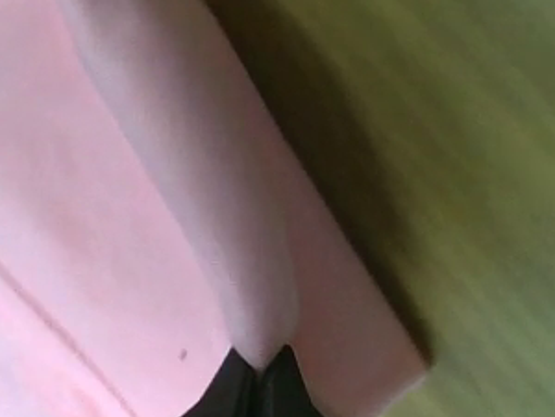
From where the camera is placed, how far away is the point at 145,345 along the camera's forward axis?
0.790 feet

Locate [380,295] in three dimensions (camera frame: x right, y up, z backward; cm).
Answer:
(2.7, -2.3, -18.8)

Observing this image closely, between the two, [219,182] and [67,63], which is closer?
[219,182]

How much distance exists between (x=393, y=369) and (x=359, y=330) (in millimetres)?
15

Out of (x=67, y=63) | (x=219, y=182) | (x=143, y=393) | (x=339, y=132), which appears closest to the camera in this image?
(x=219, y=182)

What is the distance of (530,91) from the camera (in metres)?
0.15

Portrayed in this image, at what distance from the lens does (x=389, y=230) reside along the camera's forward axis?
182 millimetres

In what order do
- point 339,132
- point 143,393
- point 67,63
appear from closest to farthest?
point 339,132, point 67,63, point 143,393

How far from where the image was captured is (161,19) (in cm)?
16.4

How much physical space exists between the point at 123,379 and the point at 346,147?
0.13 meters

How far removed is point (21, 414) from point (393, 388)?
0.619 feet

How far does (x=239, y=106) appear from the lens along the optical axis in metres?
0.17

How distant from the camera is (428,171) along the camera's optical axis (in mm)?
171

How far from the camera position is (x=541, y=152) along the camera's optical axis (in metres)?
0.16

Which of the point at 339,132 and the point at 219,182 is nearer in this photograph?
the point at 219,182

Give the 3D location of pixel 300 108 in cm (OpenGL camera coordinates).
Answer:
(0.6, 2.5, -18.4)

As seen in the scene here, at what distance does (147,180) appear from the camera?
213 mm

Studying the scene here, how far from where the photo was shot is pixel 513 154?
0.16 meters

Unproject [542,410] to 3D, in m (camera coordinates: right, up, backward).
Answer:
(0.067, -0.051, -0.177)

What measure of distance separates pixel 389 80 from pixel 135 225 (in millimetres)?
93

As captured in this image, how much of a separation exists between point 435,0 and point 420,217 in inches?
1.98

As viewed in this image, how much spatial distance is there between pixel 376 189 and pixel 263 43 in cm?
4.6

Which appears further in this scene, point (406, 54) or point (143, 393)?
point (143, 393)
